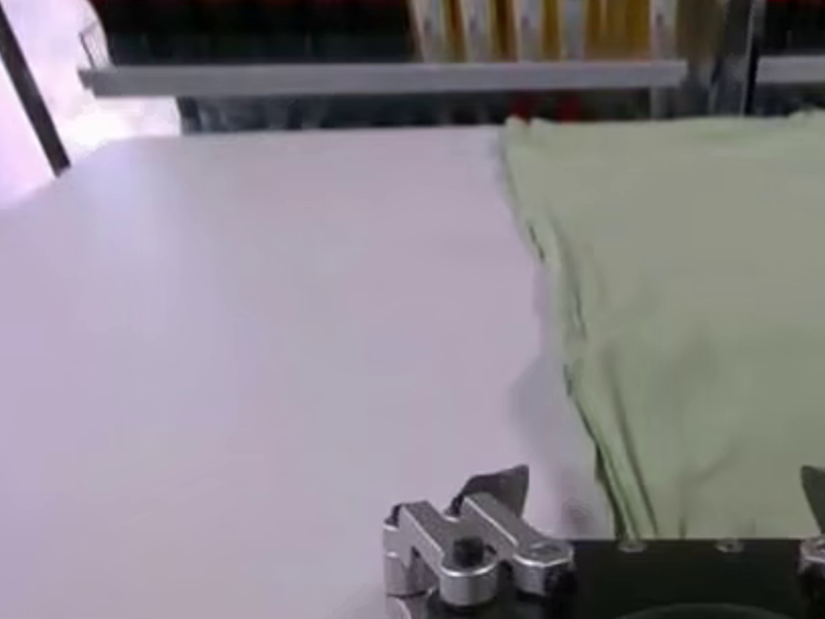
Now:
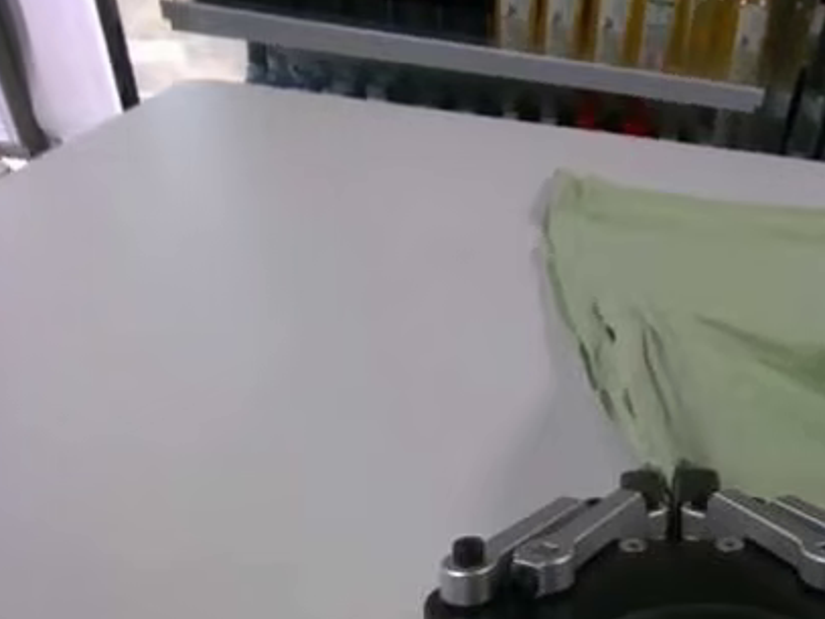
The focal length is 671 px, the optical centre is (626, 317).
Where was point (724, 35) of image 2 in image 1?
[639, 15]
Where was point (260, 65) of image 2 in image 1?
[192, 120]
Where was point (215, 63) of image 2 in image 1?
[146, 124]
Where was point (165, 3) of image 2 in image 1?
[83, 72]
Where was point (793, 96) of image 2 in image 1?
[715, 62]
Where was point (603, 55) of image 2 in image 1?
[524, 54]
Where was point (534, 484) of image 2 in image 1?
[483, 447]
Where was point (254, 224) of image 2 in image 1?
[198, 265]
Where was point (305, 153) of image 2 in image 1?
[238, 193]
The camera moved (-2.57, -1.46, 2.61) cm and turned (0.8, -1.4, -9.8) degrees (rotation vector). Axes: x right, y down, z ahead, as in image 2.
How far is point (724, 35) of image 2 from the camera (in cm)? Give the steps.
Match in image 1: (639, 15)
Lens distortion: small
With the camera's turn undone = (639, 15) rotated by (-0.8, 1.4, 9.8) degrees = (705, 34)
Parallax in x = 705 - 724 = -19 px
Pixels from centre = 705 - 626 = 79 px
Depth = (focal length · move right - pixels from centre · move ahead) / parallax = (671 · (-2.57) - 79 · 2.61) / (-19) = (-1724.47 - 206.19) / (-19) = -1930.66 / (-19) = 101.6 cm
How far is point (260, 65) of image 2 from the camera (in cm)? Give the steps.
Match in image 1: (192, 120)
Lens distortion: small
With the camera's turn undone = (192, 120) rotated by (-0.8, 1.4, 9.8) degrees = (255, 65)
Parallax in x = 255 - 260 = -5 px, too small to triangulate
Depth ≈ 116.5 cm
